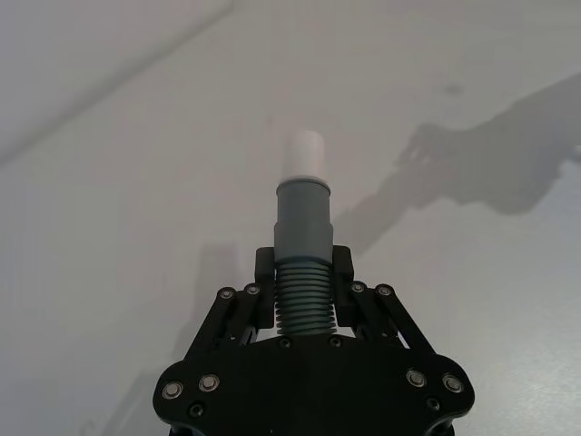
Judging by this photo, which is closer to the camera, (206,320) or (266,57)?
(206,320)

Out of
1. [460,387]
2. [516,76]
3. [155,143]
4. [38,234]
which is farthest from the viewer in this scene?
[516,76]

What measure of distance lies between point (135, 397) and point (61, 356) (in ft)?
0.147

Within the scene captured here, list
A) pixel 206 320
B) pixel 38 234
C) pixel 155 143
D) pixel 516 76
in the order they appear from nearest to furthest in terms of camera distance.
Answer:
pixel 206 320, pixel 38 234, pixel 155 143, pixel 516 76

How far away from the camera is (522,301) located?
221 millimetres

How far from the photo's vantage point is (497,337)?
0.675 feet

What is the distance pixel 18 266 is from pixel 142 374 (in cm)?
10.5

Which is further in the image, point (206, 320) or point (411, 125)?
point (411, 125)

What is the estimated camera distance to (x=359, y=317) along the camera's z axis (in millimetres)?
146

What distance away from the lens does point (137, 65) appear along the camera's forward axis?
330 millimetres

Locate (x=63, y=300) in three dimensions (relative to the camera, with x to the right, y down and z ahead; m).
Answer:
(-0.126, 0.045, 0.197)

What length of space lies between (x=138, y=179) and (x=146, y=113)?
0.073 meters

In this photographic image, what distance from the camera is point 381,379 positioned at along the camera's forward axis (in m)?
0.102

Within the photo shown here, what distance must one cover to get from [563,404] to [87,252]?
27.9 cm

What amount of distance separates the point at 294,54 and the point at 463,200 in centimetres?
22.2

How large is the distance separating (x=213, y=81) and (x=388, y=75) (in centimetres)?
17.2

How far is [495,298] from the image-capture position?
0.723 ft

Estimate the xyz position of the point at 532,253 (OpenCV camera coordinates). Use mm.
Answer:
(165, 24, 241)

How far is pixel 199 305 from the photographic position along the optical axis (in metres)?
0.201

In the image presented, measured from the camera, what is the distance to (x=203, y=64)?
13.38 inches

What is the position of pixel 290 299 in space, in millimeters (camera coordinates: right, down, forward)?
(0, 35, 156)

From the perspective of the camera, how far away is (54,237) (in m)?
0.221

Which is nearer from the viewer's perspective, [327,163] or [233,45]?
[327,163]
